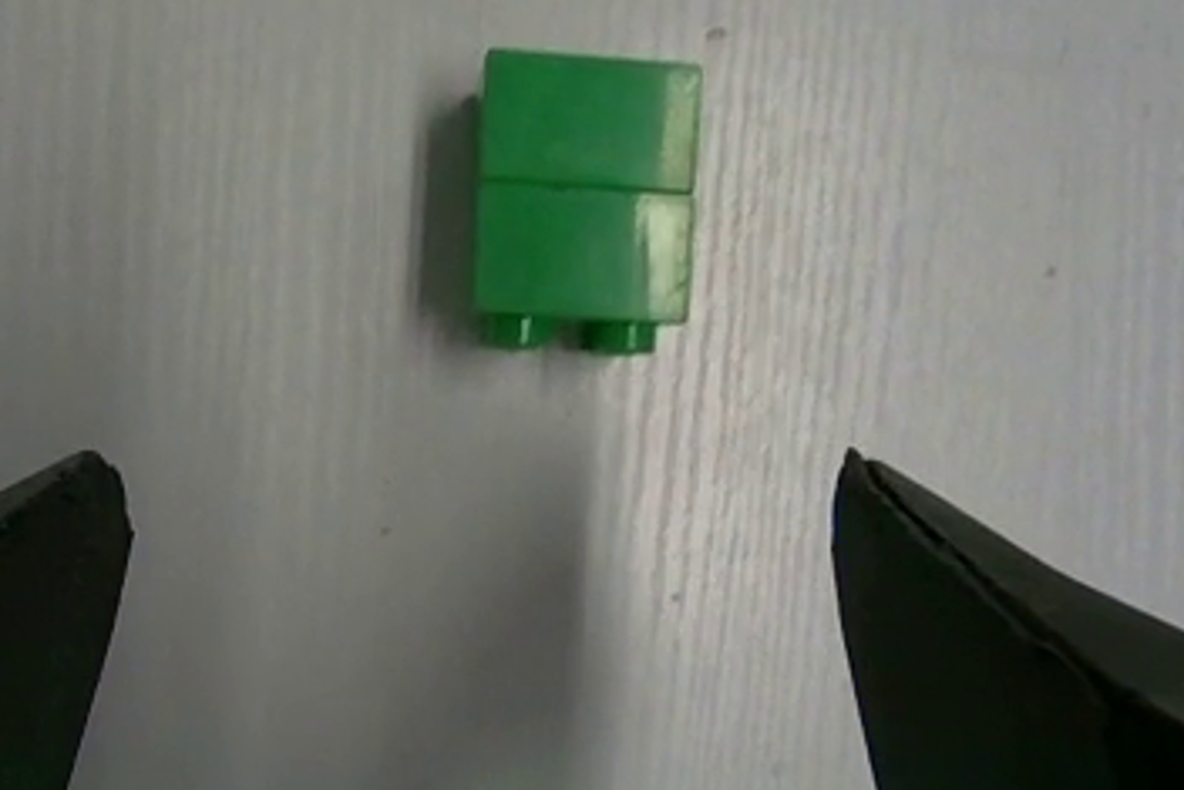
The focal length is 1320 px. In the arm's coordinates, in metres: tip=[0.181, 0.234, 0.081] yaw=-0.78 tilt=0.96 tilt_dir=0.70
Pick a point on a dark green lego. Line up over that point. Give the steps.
Dark green lego: at (586, 139)
Going straight down, the gripper lands at: (435, 470)
Error right in the picture ≈ 0.019 m
Error up in the picture ≈ 0.049 m
Picture right, in the arm's axes = (cos(yaw), sin(yaw)) = (cos(-0.78), sin(-0.78)) = (0.711, -0.703)
Picture up, in the arm's axes = (-sin(yaw), cos(yaw)) = (0.703, 0.711)
Move = error right × picture right + error up × picture up = 0.019 × (0.711, -0.703) + 0.049 × (0.703, 0.711) = (0.048, 0.021) m
Goal = tip + move = (0.181, 0.234) + (0.048, 0.021) = (0.229, 0.255) m
Length of the move = √(0.048² + 0.021²) = 0.052 m
Already lined up (within 0.02 m)? 0.052 ≥ 0.02, so no
